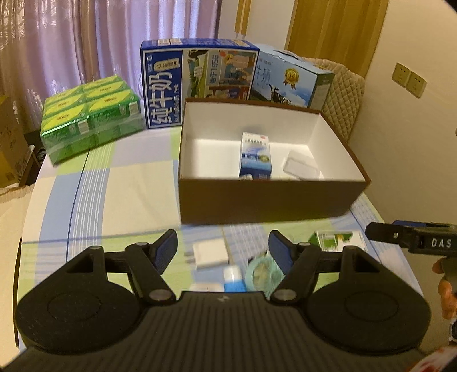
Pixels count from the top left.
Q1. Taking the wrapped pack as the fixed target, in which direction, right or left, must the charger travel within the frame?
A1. left

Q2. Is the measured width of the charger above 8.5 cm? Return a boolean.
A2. False

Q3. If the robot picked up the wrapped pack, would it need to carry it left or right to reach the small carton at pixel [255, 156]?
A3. right

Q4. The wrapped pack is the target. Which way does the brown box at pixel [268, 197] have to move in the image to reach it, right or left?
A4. left

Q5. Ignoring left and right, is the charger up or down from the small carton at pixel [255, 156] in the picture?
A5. down

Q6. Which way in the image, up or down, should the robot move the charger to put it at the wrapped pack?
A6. up

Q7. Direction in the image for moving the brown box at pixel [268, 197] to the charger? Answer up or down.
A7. down

